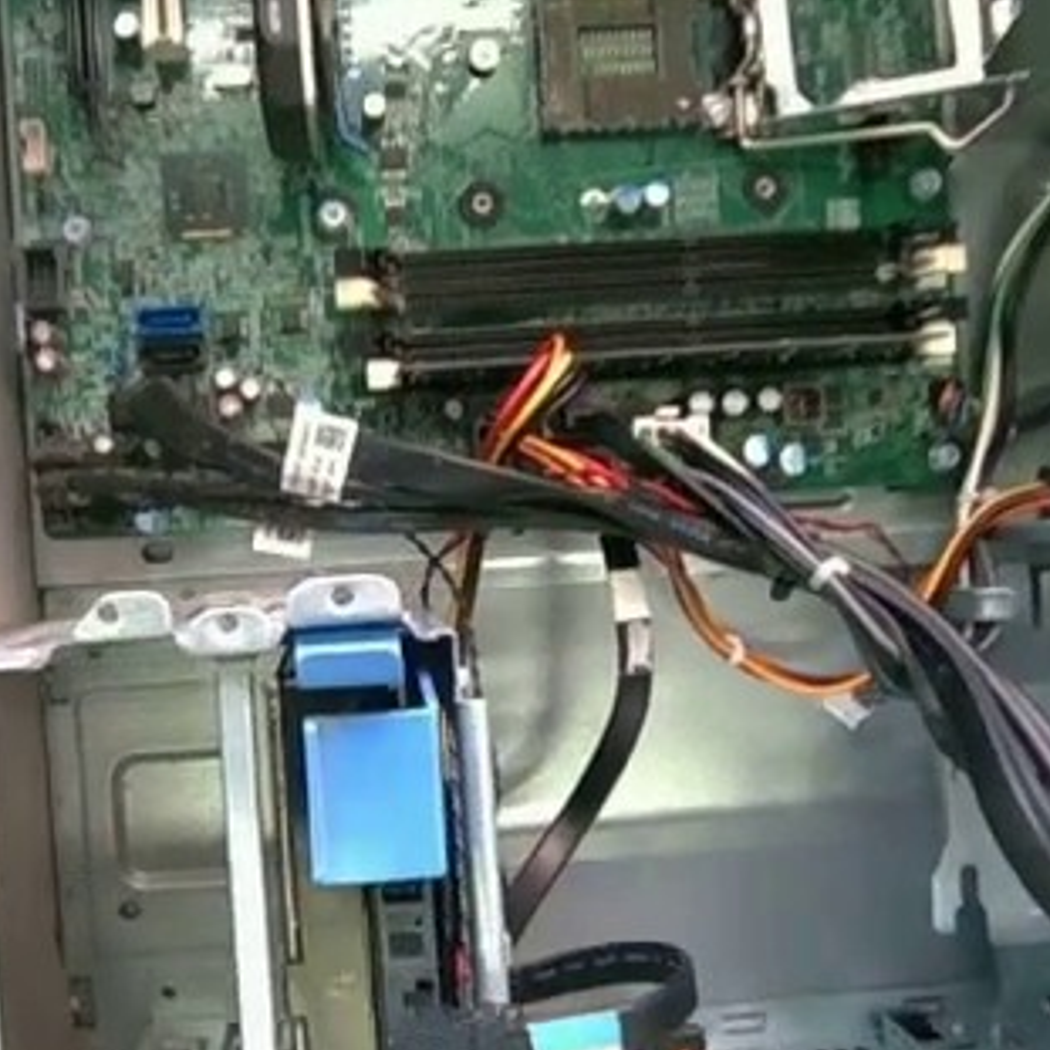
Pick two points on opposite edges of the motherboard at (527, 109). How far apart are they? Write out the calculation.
Physical span ≈ 23.2 cm
Endpoints: (11, 109), (913, 109)
Span in the image = 913 − 11 = 902 px
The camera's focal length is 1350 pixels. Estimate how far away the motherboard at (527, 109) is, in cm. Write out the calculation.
Distance from the camera = focal length × physical span ÷ span in the image = 1350 × 23.2 ÷ 902 = 34.7 cm
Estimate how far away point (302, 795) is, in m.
0.210
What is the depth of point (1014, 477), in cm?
36.0
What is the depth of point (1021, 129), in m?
0.352
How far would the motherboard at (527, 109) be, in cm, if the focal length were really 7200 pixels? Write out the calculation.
Distance from the camera = focal length × physical span ÷ span in the image = 7200 × 23.2 ÷ 902 = 185.2 cm
